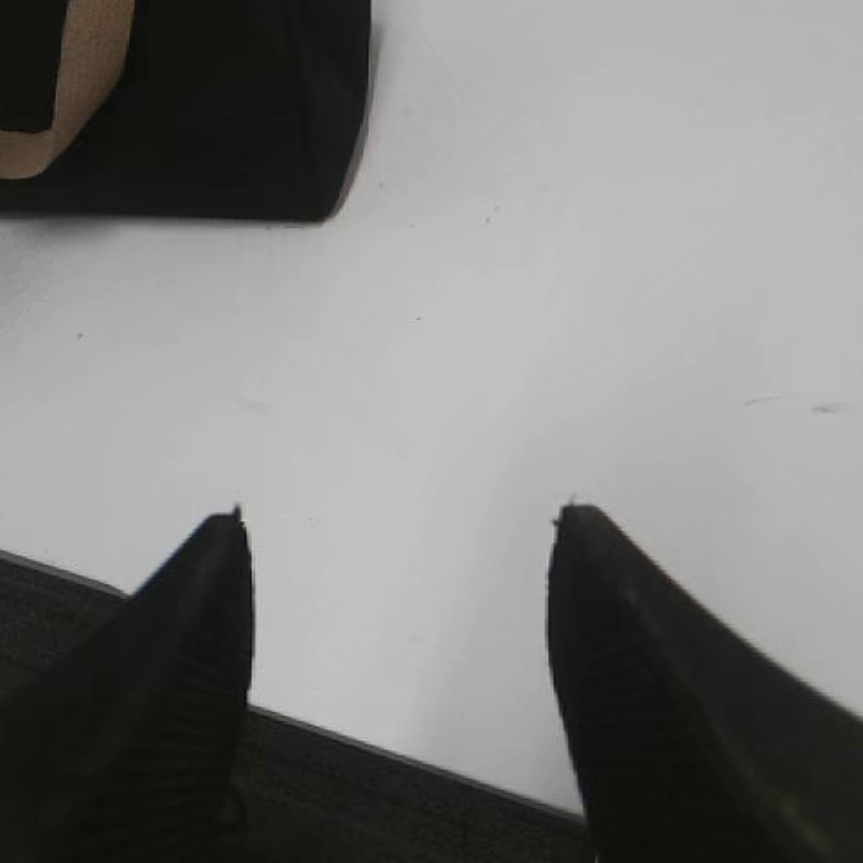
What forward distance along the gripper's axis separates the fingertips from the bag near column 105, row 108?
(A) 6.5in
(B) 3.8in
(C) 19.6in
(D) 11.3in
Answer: (D)
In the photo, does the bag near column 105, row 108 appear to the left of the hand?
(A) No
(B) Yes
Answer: (B)
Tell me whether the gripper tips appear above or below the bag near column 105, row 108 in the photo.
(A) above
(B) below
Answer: (B)
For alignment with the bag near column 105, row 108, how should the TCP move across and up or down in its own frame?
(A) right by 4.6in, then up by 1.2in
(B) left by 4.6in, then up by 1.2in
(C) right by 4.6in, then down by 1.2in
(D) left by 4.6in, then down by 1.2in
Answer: (B)
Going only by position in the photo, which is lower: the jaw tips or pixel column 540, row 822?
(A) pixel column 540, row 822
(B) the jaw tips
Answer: (A)
